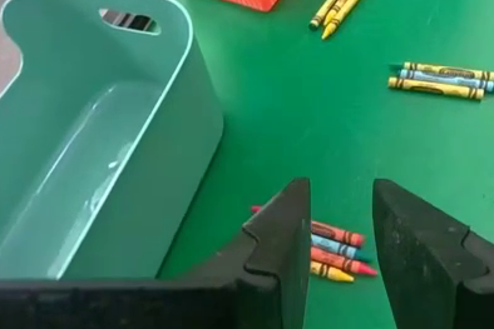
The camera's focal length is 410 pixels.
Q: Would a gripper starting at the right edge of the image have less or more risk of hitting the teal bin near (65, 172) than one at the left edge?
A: less
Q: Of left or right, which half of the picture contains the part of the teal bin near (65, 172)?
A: left
